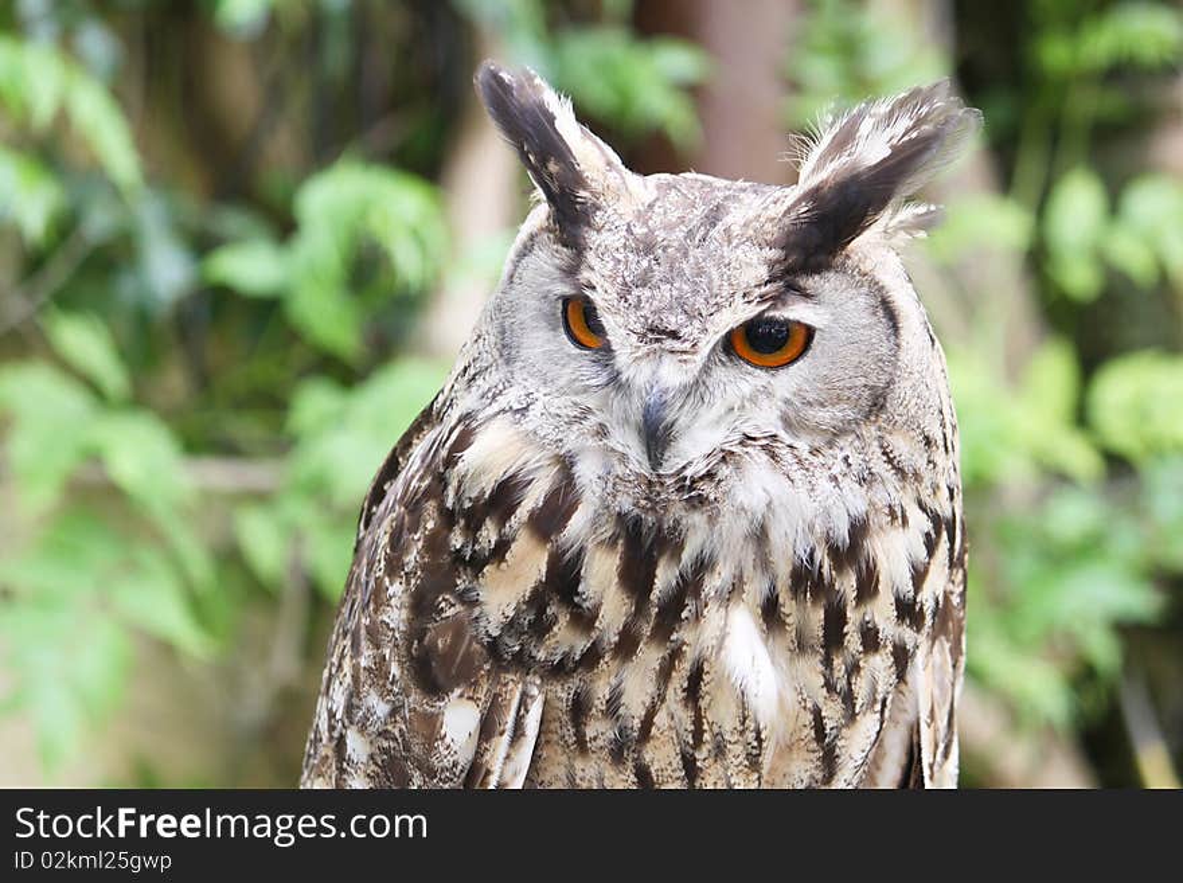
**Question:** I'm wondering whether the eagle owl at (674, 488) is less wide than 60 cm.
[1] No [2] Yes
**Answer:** [2] Yes

